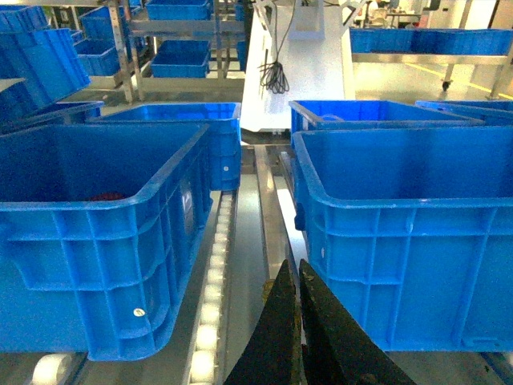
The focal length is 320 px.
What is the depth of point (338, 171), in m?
0.59
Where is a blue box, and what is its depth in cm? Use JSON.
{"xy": [86, 261], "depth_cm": 27.1}
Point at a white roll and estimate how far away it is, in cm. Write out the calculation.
Position in the image: (203, 360)
Endpoints: (191, 366), (214, 366)
Size in the image = 214 − 191 = 23 px
Actual size ≈ 2.2 cm
Depth = focal length × actual size ÷ size in the image = 320 × 2.2 ÷ 23 = 30.6 cm
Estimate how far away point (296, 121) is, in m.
0.88
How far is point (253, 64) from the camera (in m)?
1.37
